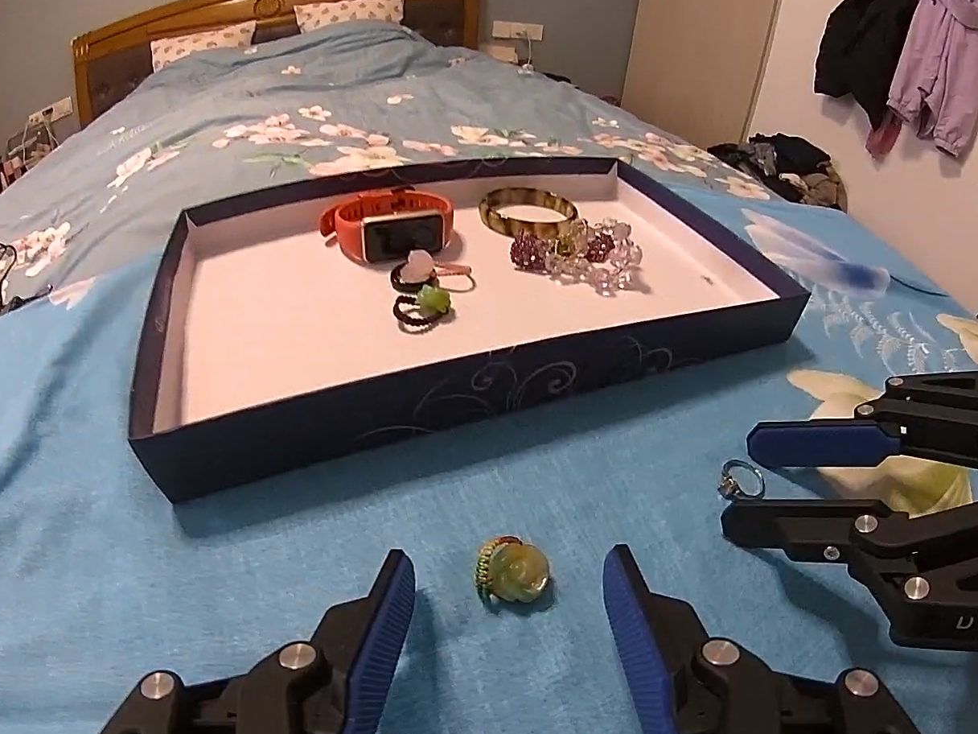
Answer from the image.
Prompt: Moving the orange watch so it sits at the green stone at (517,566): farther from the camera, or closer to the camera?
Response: Closer.

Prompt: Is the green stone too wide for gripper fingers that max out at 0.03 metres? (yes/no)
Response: No.

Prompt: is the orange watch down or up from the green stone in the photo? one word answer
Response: Up.

